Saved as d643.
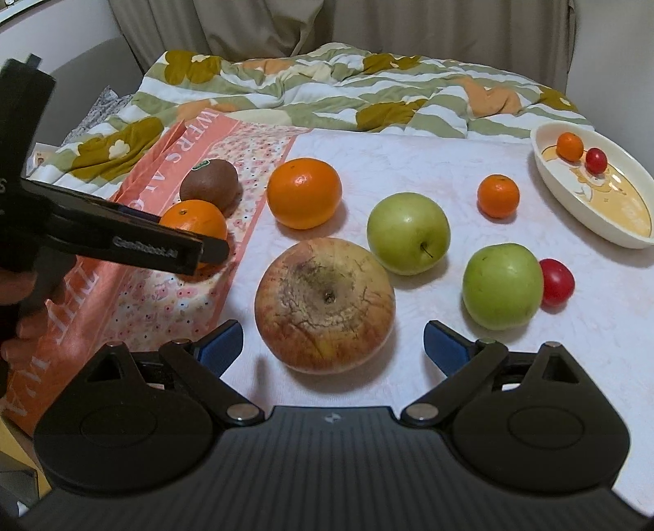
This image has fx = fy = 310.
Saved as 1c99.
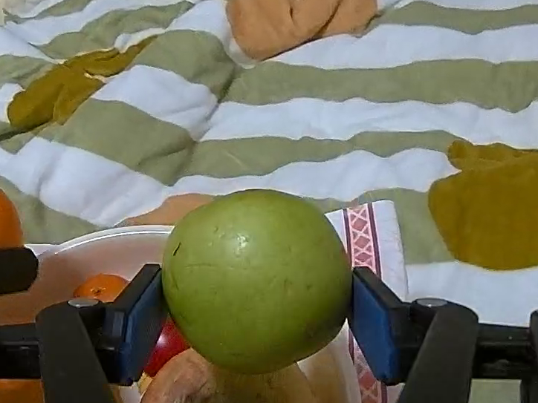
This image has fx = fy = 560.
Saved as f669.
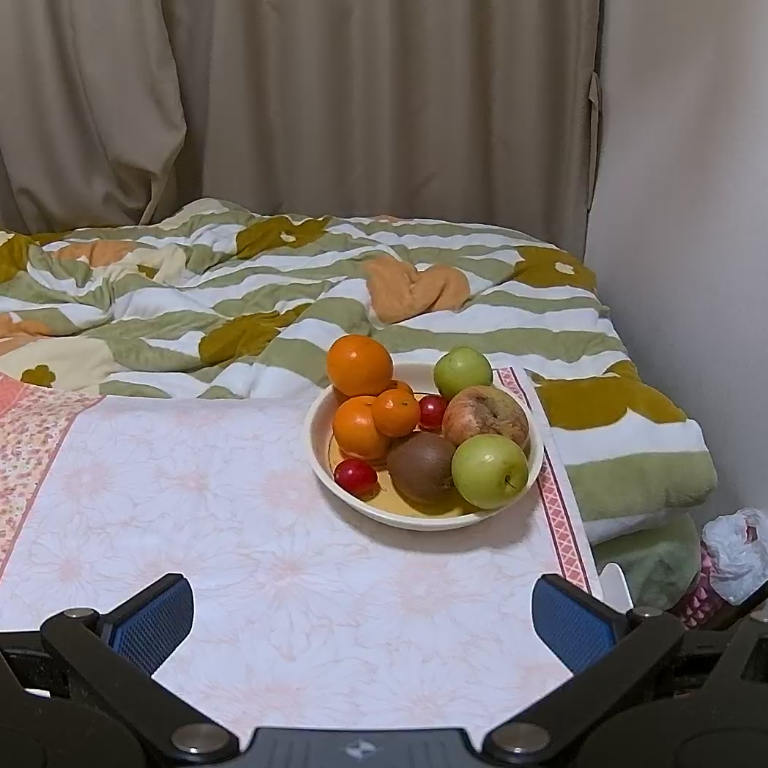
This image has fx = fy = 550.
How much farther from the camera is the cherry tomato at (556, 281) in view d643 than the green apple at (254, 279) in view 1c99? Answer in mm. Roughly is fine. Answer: 47 millimeters
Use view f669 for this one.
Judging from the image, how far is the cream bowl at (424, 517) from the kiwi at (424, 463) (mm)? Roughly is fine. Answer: about 44 millimeters
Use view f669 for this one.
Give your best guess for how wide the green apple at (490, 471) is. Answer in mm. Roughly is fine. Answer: about 54 millimeters
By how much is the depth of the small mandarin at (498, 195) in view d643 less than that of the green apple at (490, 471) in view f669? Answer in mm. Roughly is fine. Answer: 155 millimeters
